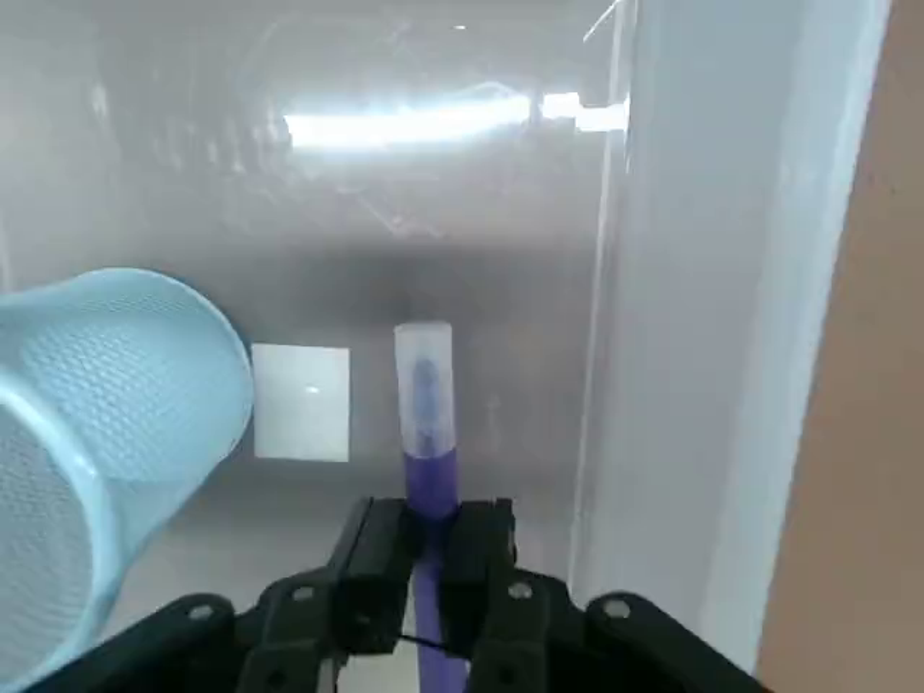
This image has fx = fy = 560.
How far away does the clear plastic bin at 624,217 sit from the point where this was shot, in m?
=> ~0.198 m.
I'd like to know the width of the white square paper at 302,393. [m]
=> ~0.034 m.
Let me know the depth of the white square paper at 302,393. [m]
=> ~0.208 m.
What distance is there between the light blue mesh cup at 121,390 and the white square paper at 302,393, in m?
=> ~0.079 m.
